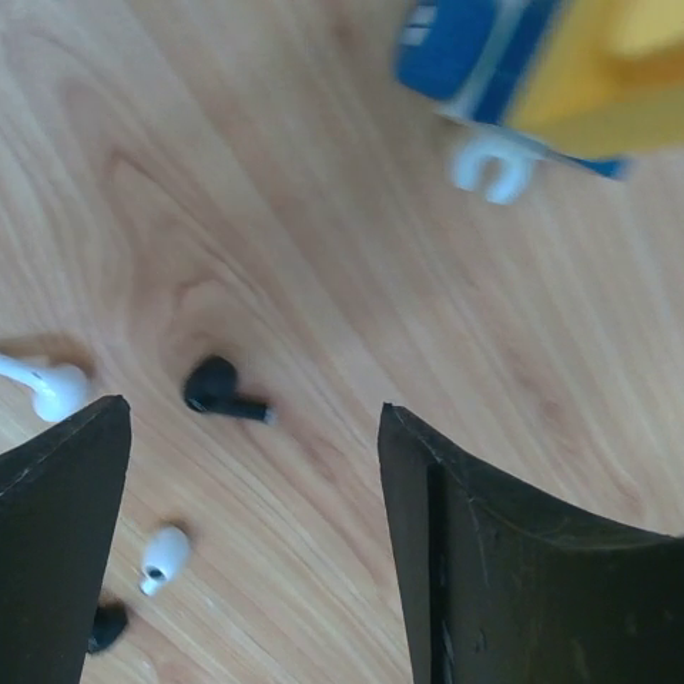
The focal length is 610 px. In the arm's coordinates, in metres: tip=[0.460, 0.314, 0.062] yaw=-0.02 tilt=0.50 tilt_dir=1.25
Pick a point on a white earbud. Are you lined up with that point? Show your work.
White earbud: at (167, 552)
Going straight down, the gripper lands at: (235, 341)
Gap right in the picture ~ -0.027 m
Gap up in the picture ~ -0.071 m
Picture right, in the arm's axes = (cos(yaw), sin(yaw)) = (cos(-0.02), sin(-0.02)) = (1.000, -0.020)
Picture up, in the arm's axes = (-sin(yaw), cos(yaw)) = (0.020, 1.000)
Move = gap right * picture right + gap up * picture up = -0.027 * (1.000, -0.020) + (-0.071) * (0.020, 1.000) = (-0.028, -0.070) m
New position = tip + move = (0.460, 0.314) + (-0.028, -0.070) = (0.432, 0.244) m
Distance to move = sqrt((-0.028)**2 + (-0.070)**2) = 0.075 m
Lined up (within 0.02 m)? 0.075 >= 0.02, so no
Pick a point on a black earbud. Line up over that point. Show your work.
Black earbud: at (208, 392)
Going straight down, the gripper lands at: (235, 341)
Gap right in the picture ~ -0.009 m
Gap up in the picture ~ -0.012 m
Picture right, in the arm's axes = (cos(yaw), sin(yaw)) = (cos(-0.02), sin(-0.02)) = (1.000, -0.020)
Picture up, in the arm's axes = (-sin(yaw), cos(yaw)) = (0.020, 1.000)
Move = gap right * picture right + gap up * picture up = -0.009 * (1.000, -0.020) + (-0.012) * (0.020, 1.000) = (-0.009, -0.012) m
New position = tip + move = (0.460, 0.314) + (-0.009, -0.012) = (0.451, 0.302) m
Distance to move = sqrt((-0.009)**2 + (-0.012)**2) = 0.015 m
Lined up already (within 0.02 m)? 0.015 < 0.02, so yes
